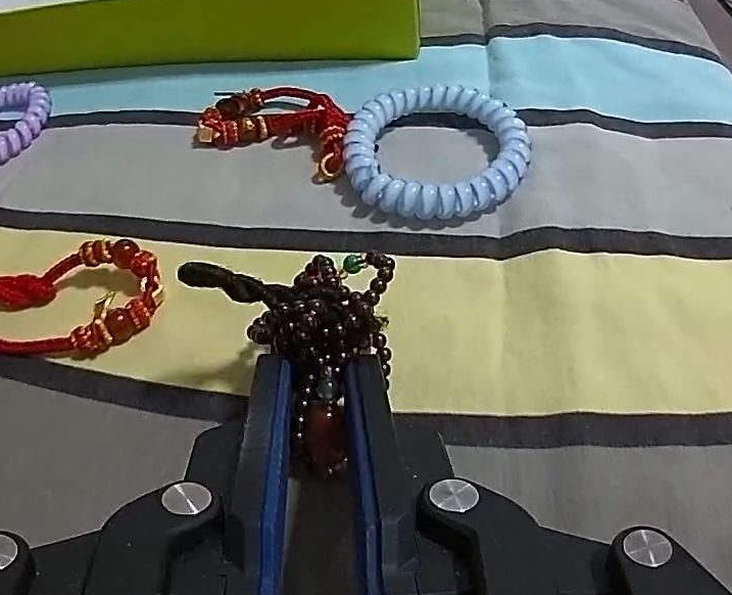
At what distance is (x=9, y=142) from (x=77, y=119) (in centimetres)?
2.7

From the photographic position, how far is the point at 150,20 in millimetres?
210

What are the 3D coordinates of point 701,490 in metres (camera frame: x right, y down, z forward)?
(0.070, 0.042, 0.114)

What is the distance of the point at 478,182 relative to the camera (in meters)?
0.167

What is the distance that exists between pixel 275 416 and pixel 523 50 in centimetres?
17.1

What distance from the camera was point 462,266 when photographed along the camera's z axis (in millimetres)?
157

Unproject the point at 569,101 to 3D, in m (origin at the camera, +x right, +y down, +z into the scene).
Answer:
(0.068, -0.062, 0.191)

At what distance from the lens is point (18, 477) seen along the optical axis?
0.407 feet

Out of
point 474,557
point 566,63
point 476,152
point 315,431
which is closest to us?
point 474,557

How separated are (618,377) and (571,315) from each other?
0.064 feet

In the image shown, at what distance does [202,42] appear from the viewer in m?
0.217

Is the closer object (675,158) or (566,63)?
(675,158)

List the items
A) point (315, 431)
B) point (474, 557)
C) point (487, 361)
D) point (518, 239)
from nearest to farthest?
point (474, 557), point (315, 431), point (487, 361), point (518, 239)

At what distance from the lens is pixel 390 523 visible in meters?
0.076

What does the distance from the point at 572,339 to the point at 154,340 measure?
9.9 centimetres

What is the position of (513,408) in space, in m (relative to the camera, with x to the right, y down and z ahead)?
(0.032, 0.024, 0.131)

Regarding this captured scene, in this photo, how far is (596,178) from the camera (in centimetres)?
16.9

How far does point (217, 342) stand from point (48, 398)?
0.045 m

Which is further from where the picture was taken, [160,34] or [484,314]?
[160,34]

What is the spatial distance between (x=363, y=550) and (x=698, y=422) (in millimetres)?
88

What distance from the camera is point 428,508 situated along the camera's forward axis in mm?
76

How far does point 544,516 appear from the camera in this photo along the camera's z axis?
0.115 metres

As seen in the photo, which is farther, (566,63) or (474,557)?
(566,63)
